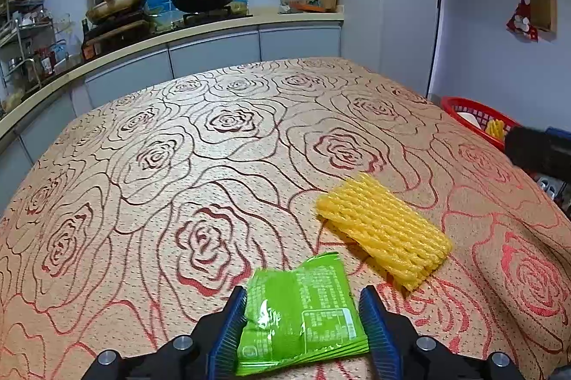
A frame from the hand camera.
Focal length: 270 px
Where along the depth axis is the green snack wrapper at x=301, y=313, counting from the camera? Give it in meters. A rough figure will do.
0.11 m.
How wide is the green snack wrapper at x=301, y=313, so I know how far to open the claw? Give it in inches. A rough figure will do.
Close to 2 in.
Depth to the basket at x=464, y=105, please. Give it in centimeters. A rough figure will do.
The basket at x=464, y=105 sits about 38 cm away.
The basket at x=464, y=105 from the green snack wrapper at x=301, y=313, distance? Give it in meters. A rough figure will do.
I get 0.47 m.
